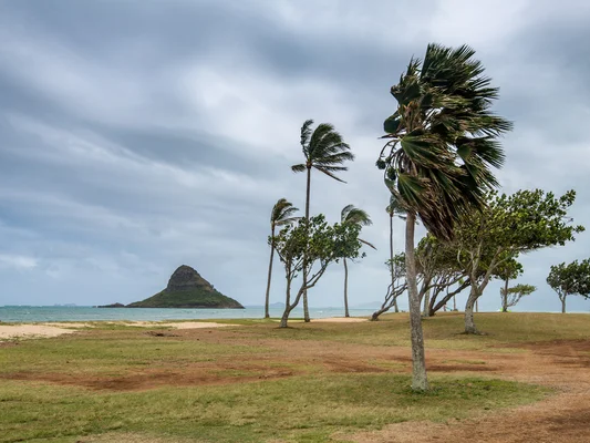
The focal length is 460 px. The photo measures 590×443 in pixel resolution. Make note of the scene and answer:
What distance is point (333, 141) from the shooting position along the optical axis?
4824 cm

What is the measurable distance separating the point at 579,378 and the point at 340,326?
32299 millimetres

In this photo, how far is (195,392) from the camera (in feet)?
42.0

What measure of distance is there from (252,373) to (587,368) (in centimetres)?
1309

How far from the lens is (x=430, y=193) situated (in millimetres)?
12365

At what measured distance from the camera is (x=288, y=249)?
44497 mm

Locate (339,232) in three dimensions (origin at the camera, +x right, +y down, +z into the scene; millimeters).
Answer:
(4254, 1011, 44619)

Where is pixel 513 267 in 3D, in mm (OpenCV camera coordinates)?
(21225, 4472, 45343)

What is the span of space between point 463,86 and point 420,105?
139 cm

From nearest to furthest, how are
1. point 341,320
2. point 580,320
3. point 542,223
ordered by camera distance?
1. point 542,223
2. point 580,320
3. point 341,320

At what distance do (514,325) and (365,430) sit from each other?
34.5 metres

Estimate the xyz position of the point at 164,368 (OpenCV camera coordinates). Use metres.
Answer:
(-4.89, 5.50, 17.39)

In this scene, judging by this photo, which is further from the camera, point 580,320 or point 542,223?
point 580,320

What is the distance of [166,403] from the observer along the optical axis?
11.5 metres

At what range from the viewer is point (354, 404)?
1160 centimetres

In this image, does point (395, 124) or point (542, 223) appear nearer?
point (395, 124)

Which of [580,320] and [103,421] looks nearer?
[103,421]

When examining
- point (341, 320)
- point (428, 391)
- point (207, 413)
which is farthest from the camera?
point (341, 320)

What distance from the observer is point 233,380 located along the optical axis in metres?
15.0

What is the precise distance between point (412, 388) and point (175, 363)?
9839mm

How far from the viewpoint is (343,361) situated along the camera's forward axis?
20184 millimetres

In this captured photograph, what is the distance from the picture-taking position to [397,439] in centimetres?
871

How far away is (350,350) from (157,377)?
12.7 m
